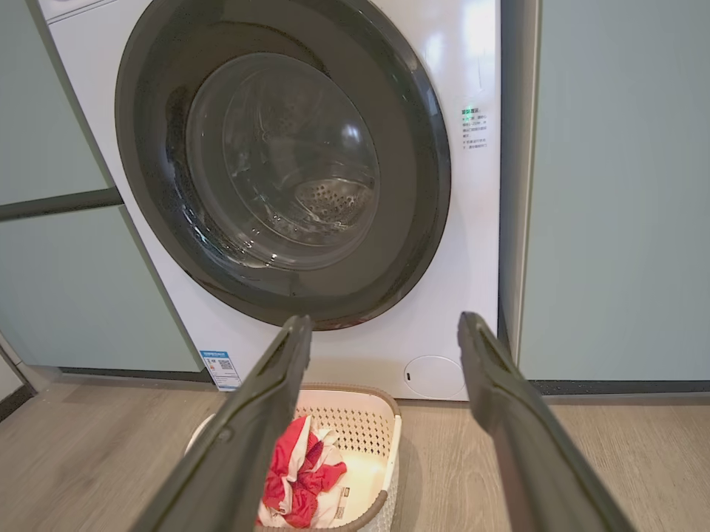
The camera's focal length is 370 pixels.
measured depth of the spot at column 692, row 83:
36.9 centimetres
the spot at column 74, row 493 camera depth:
71.2 centimetres
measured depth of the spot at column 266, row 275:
60.7 centimetres
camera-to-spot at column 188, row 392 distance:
91.0 centimetres
